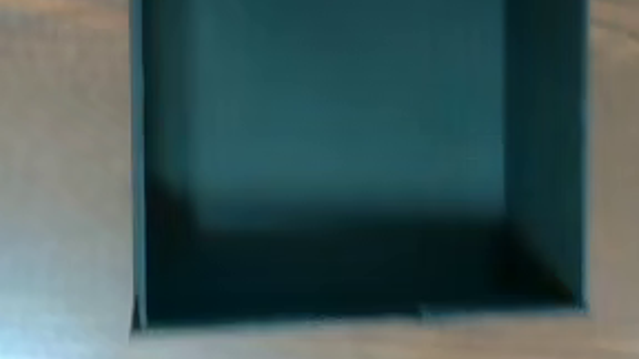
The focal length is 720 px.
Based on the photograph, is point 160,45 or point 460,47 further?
point 460,47

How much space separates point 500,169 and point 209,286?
168 millimetres

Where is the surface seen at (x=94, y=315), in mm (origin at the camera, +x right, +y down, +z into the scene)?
(-113, 68, 350)

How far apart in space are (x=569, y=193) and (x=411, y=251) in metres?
0.089

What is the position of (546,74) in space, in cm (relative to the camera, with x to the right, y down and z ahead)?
(10.8, -5.0, 35.6)

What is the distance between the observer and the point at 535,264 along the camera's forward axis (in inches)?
14.20

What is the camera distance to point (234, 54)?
0.366m

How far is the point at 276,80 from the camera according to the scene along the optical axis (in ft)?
1.217

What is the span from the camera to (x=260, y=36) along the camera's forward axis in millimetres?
369

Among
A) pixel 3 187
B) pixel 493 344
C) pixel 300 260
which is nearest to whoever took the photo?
pixel 3 187

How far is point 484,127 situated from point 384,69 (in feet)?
0.208

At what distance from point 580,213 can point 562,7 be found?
95mm

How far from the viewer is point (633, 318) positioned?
0.418 m

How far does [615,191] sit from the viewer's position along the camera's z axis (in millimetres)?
416

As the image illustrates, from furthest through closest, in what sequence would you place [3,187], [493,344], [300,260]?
[493,344] → [300,260] → [3,187]

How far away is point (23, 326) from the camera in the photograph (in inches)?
13.49

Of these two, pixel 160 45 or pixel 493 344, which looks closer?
pixel 160 45

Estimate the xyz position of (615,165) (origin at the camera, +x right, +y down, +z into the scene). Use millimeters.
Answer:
(166, -8, 416)

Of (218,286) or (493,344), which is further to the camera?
(493,344)

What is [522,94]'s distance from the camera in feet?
1.239

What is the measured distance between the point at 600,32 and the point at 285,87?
0.181 m

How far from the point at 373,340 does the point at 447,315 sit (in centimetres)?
7.8

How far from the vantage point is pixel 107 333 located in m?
0.352
